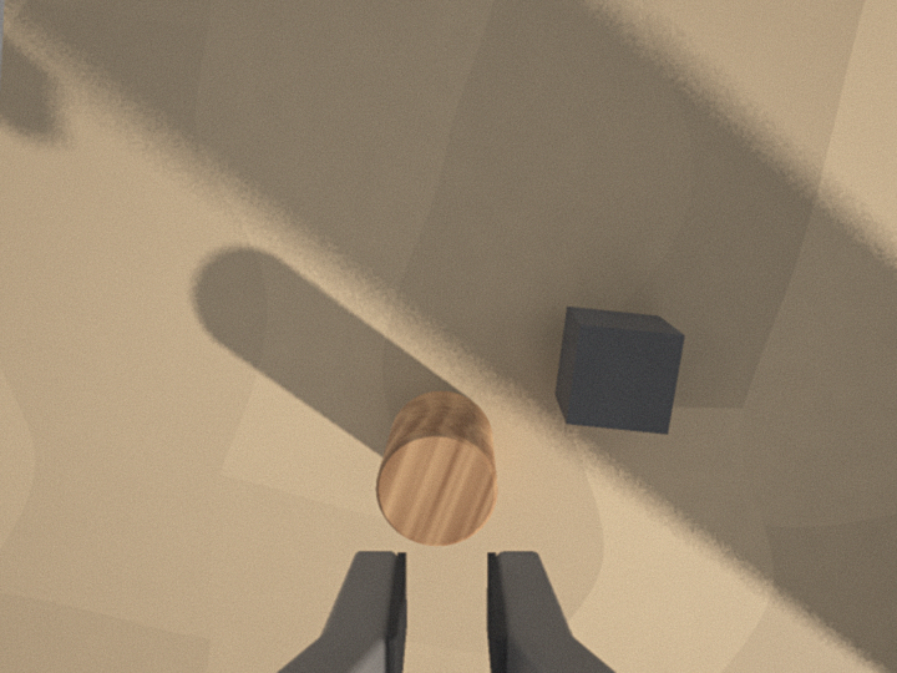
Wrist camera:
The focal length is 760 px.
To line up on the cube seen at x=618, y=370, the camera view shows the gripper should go up.
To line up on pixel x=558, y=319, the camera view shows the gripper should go up.
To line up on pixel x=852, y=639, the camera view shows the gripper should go down.
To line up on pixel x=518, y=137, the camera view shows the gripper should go up.
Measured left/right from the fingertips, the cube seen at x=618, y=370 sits 4 cm to the right.
